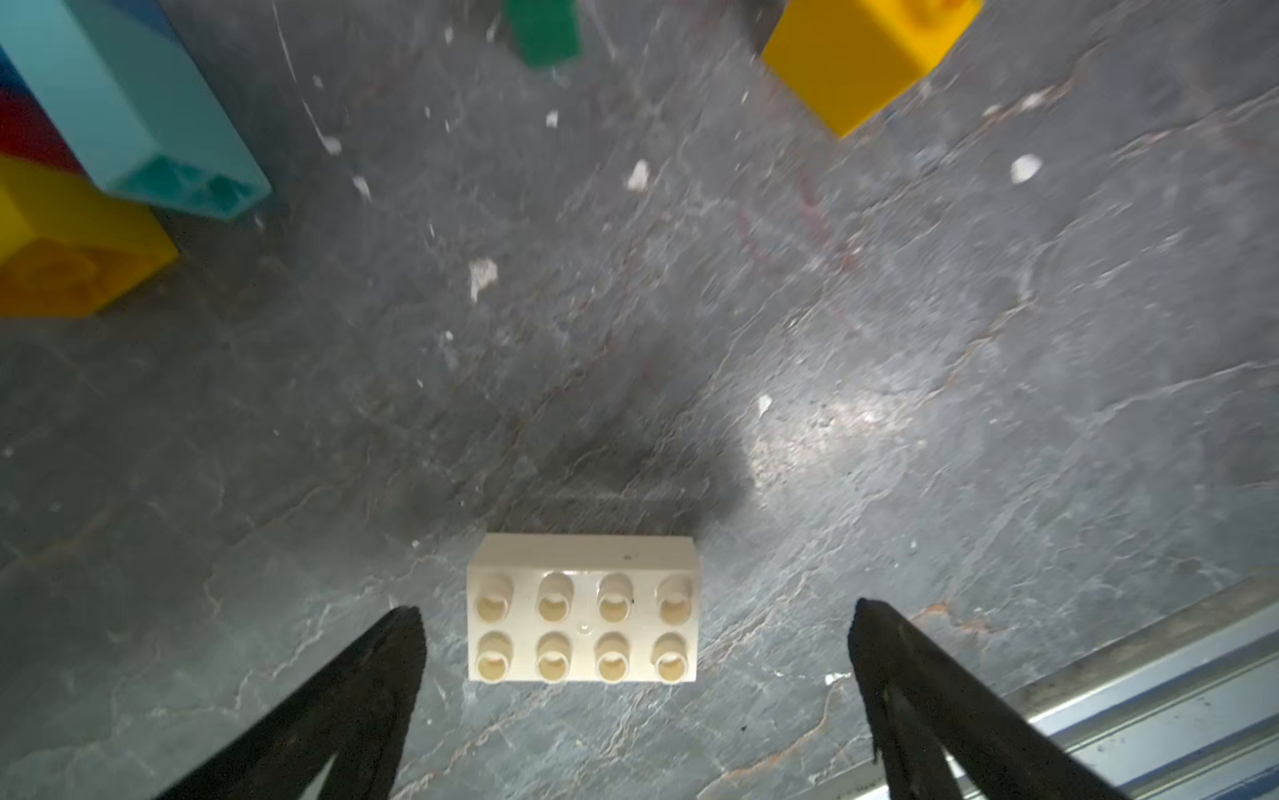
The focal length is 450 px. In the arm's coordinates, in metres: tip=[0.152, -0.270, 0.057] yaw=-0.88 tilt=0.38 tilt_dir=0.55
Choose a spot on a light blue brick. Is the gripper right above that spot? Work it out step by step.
Light blue brick: at (117, 85)
Spot straight below the gripper: (634, 585)
Offset right in the picture: about -0.105 m
Offset up in the picture: about 0.106 m
Picture right, in the arm's axes = (cos(yaw), sin(yaw)) = (cos(-0.88), sin(-0.88)) = (0.637, -0.771)
Picture up, in the arm's axes = (-sin(yaw), cos(yaw)) = (0.771, 0.637)
Move = offset right * picture right + offset up * picture up = -0.105 * (0.637, -0.771) + 0.106 * (0.771, 0.637) = (0.015, 0.148) m
Goal = tip + move = (0.152, -0.270) + (0.015, 0.148) = (0.167, -0.122) m
Distance to move = sqrt(0.015^2 + 0.148^2) = 0.149 m
Lined up (within 0.02 m)? 0.149 >= 0.02, so no
